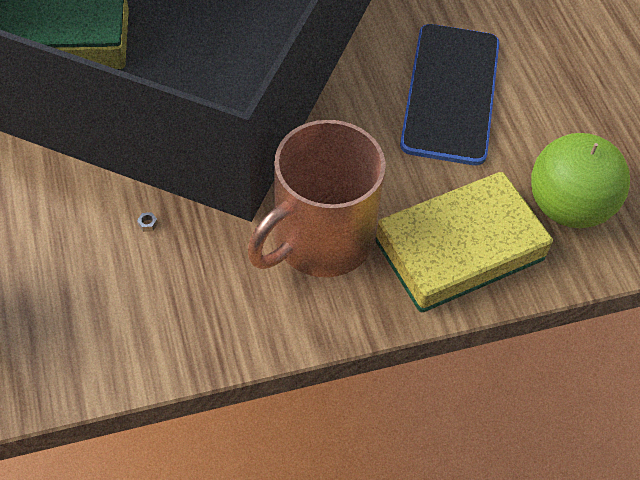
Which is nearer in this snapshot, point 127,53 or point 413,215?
point 413,215

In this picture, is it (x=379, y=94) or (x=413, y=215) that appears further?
(x=379, y=94)

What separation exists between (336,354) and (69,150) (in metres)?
0.27

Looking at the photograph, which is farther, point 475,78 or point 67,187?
point 475,78

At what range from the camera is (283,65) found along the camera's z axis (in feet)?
2.19

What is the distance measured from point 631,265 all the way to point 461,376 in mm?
1010

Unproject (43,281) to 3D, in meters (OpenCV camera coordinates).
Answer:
(-0.201, 0.030, 0.696)

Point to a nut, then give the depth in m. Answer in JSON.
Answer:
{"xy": [147, 226], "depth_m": 0.718}

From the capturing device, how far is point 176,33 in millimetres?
833

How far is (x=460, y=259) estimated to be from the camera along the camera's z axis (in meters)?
0.69

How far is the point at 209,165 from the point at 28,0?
245 mm

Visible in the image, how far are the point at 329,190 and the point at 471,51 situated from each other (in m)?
0.20

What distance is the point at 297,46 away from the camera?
26.96 inches

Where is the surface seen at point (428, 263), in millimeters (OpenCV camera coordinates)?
(78, 17, 685)

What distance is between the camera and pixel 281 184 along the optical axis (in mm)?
643

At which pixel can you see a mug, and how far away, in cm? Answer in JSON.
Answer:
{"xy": [324, 178], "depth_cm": 72.7}

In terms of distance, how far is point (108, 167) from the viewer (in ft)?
2.46

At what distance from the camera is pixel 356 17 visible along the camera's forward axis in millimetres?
836

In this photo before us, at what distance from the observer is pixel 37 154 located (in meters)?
0.76
